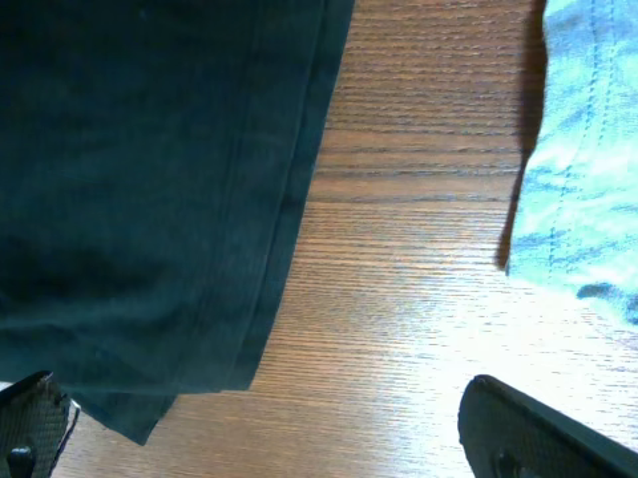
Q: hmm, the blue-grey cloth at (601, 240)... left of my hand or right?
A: Right.
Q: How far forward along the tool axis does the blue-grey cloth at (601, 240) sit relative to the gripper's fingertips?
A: 7.7 cm.
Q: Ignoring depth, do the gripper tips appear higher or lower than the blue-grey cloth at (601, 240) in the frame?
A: Lower.
